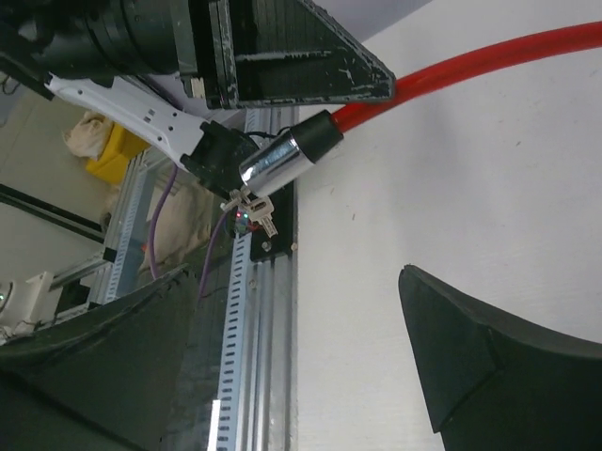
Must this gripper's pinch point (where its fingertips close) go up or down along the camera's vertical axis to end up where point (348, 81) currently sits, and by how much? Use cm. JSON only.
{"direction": "up", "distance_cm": 9.1}

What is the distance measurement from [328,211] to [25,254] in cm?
235.4

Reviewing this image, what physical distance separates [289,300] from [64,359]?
15.77 inches

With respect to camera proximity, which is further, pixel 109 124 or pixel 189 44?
pixel 109 124

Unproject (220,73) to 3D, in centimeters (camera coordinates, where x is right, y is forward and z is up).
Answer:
(-4.0, 17.9, 7.6)

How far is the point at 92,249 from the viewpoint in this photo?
2455 millimetres

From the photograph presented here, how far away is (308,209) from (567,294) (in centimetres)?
30.4

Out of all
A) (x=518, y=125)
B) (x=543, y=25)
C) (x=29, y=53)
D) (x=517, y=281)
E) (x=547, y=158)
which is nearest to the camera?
(x=29, y=53)

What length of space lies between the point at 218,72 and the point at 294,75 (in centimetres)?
3.8

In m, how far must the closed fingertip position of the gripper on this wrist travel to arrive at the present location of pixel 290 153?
0.076

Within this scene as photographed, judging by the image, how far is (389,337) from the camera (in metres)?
0.360

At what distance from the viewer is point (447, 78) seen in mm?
177

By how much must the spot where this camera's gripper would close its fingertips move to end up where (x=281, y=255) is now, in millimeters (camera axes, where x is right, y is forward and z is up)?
(-26, 345, -19)

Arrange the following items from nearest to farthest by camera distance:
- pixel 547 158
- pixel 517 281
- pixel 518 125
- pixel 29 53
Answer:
pixel 29 53 → pixel 517 281 → pixel 547 158 → pixel 518 125

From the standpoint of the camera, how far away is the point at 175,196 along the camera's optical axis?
1.050m

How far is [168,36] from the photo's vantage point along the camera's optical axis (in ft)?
0.616

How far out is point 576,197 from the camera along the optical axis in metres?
0.312

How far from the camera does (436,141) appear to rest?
42.0 centimetres

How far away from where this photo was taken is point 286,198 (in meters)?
0.524

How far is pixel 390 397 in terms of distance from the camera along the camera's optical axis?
0.336 m

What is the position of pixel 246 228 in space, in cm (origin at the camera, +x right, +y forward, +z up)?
(-8.6, 56.6, -0.1)

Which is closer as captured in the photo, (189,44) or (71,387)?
(71,387)

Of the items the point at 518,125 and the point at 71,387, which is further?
the point at 518,125

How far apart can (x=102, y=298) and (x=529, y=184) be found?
77.9 cm

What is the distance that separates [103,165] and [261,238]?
238.9 centimetres

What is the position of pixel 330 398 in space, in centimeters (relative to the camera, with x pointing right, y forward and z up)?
(2.9, 37.0, -17.4)

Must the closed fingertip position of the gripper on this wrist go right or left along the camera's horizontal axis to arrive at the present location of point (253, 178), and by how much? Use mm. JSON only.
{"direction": "left", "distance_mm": 26}
